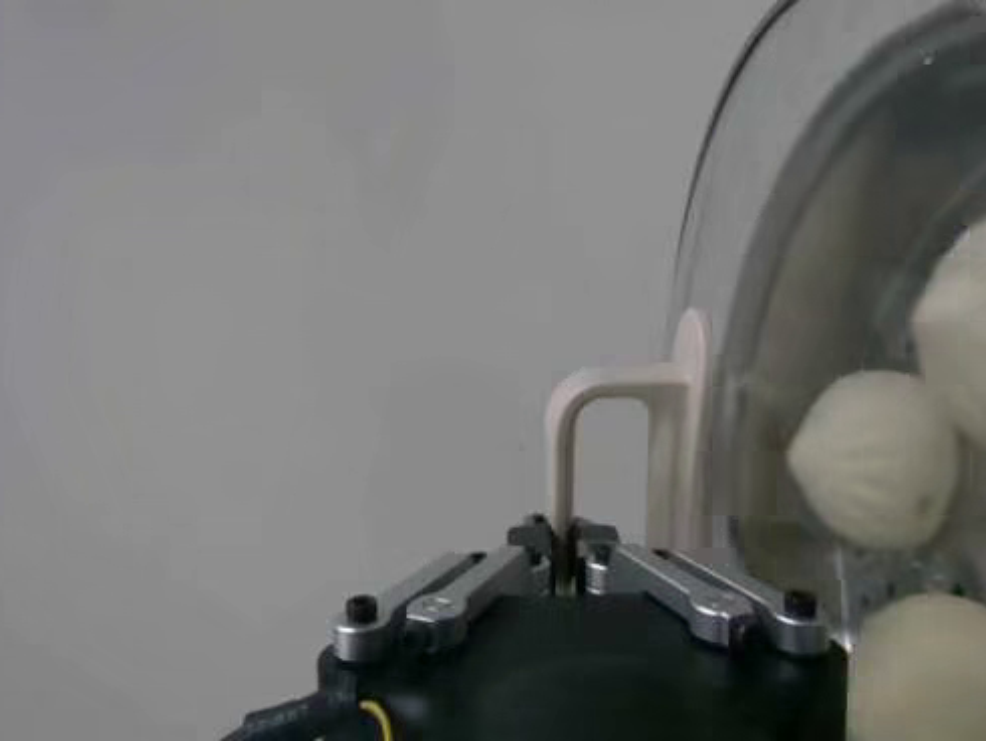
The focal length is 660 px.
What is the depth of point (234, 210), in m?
0.487
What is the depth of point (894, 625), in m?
0.258
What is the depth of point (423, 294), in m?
0.500
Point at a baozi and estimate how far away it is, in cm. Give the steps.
Position in the image: (874, 443)
Opposite edges: (828, 389), (929, 537)
Size in the image = sqrt((929 - 828)**2 + (537 - 389)**2) = 179 px
True size ~ 7.2 cm
Depth = focal length * true size / size in the image = 660 * 7.2 / 179 = 26.5 cm
